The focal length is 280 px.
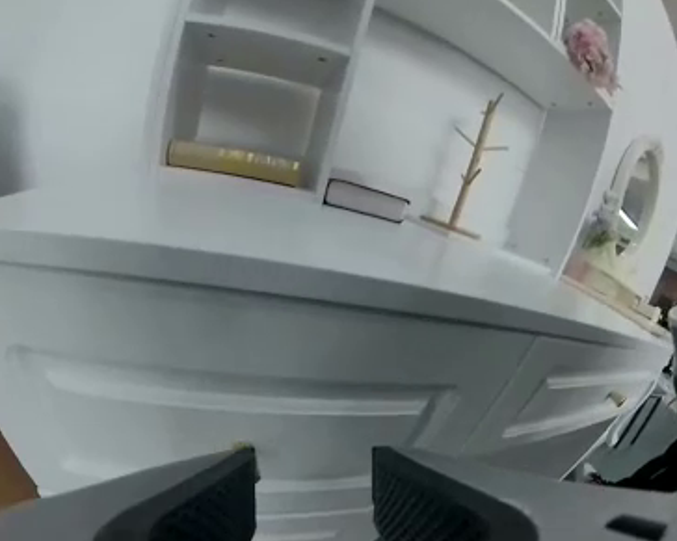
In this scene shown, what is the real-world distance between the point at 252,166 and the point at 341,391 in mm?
416

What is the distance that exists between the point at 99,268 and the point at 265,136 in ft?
2.05

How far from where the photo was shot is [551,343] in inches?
7.41

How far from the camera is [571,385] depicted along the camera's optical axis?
0.24 m

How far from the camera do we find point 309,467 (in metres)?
0.17

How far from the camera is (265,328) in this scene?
125 mm

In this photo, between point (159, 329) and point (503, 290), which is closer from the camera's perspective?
point (159, 329)

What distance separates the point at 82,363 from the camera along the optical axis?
10.7 centimetres

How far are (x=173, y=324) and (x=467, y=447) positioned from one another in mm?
263

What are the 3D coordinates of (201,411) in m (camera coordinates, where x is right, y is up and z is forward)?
(-0.078, -0.080, 0.136)

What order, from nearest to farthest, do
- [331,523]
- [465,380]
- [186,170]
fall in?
[465,380] < [331,523] < [186,170]

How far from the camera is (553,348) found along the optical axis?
0.631ft

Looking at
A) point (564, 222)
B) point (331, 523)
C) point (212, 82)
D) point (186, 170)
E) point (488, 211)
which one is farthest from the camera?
point (488, 211)

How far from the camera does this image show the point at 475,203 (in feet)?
2.78

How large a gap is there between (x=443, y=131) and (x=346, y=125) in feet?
0.91

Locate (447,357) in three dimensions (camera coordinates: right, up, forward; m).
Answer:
(0.068, -0.052, 0.163)

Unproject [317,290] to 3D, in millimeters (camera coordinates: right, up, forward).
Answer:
(-9, -9, 122)

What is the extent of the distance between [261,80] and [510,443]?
0.79 meters

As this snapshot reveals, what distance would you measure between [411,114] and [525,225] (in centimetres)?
50.6

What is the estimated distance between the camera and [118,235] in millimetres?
97

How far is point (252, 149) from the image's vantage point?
63.1 centimetres

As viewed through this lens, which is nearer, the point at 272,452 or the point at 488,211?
the point at 272,452

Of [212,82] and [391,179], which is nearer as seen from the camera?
[212,82]
